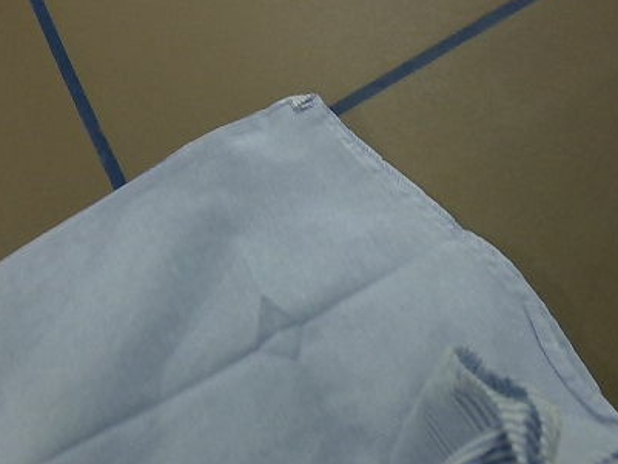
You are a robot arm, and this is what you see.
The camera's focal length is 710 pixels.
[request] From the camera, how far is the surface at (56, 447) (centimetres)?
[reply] The depth is 41.4 centimetres.
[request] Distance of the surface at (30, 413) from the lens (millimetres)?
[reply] The camera is 426 millimetres from the surface at (30, 413).
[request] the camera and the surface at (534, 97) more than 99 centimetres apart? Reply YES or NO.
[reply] NO.
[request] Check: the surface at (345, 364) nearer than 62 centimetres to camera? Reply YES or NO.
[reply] YES.
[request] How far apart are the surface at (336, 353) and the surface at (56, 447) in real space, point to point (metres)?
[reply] The distance is about 0.170 metres.
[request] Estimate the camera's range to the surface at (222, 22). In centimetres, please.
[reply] Approximately 51.7 centimetres.
